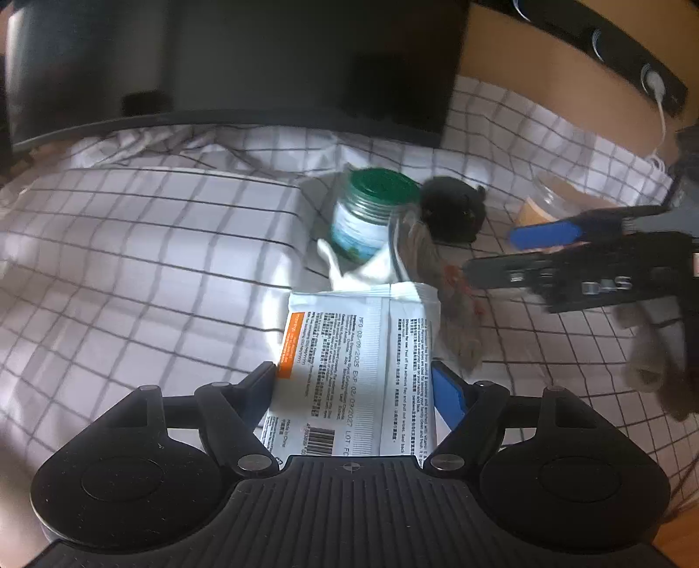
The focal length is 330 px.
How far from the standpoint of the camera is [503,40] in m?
0.352

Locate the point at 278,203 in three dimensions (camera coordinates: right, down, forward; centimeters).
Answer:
(-7.1, -8.2, 30.3)

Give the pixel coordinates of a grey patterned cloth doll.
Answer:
[437,284]

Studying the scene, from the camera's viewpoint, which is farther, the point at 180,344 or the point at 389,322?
the point at 180,344

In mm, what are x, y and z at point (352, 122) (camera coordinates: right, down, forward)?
(1, -193, 346)

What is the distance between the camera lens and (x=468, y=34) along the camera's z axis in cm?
35.5

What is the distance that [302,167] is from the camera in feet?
1.384

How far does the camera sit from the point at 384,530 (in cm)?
4.3

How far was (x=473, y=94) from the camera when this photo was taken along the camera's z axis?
40.3 cm

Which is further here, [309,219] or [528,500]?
[309,219]

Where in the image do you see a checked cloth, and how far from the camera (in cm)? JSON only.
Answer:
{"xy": [131, 262], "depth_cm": 25.7}

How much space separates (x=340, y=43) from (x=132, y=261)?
30.9 centimetres

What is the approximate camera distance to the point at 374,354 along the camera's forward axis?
0.139 metres

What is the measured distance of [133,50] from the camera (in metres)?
0.261

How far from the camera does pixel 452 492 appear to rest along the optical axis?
0.052 metres

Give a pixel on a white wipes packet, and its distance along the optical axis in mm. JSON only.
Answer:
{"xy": [354, 363], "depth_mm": 136}

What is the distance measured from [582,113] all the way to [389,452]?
617 mm

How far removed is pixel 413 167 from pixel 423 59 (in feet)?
0.561

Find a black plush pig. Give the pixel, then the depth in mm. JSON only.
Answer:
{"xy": [454, 209], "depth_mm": 330}

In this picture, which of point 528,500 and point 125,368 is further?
point 125,368

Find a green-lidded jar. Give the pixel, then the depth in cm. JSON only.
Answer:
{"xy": [371, 209], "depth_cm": 26.8}

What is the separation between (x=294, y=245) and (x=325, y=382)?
6.89 inches

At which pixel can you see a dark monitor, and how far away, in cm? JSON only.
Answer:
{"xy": [244, 65], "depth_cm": 29.8}
